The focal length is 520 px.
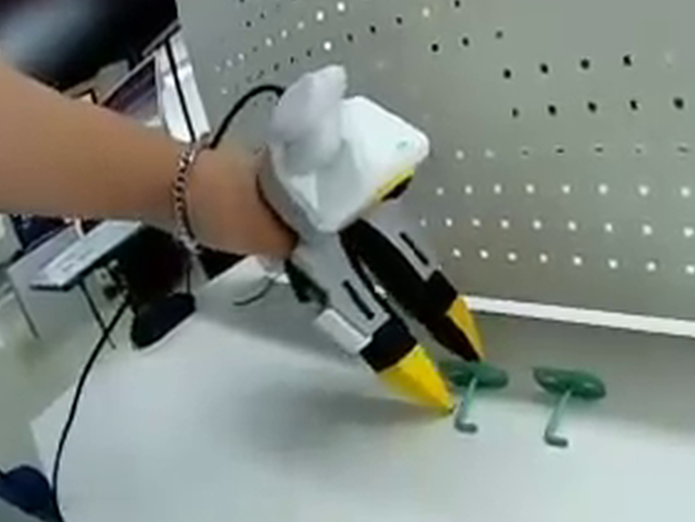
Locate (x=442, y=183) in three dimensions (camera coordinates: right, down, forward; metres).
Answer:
(0.068, -0.057, 0.377)

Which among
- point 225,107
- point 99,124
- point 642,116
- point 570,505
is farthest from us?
point 225,107

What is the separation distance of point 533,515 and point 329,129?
8.26 inches

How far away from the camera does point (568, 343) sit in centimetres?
32.5

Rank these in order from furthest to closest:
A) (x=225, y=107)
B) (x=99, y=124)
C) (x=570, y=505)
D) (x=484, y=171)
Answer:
(x=225, y=107) > (x=484, y=171) > (x=99, y=124) > (x=570, y=505)

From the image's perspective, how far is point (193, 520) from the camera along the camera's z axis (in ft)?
1.00

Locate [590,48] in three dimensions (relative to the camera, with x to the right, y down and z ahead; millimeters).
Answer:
(126, -123, 251)

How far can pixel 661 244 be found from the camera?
27.0 centimetres

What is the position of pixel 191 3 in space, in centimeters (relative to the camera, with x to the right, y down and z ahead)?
(-19.5, -28.0, 51.6)

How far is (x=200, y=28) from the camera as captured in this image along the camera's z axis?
52.2cm

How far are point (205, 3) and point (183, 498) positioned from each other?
0.46 metres

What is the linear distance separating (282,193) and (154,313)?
0.44 metres

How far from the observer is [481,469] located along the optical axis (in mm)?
257

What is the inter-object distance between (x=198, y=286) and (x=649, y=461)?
662 millimetres

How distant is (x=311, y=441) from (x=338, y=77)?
225 mm

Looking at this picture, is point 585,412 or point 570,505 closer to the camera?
point 570,505

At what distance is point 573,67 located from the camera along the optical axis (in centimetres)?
26.4

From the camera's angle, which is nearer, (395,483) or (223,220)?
(395,483)

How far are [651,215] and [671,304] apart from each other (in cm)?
6.3

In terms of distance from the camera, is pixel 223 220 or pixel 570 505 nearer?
pixel 570 505

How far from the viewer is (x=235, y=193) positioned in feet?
0.97

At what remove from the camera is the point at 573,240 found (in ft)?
1.04

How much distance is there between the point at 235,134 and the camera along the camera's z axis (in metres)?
0.56
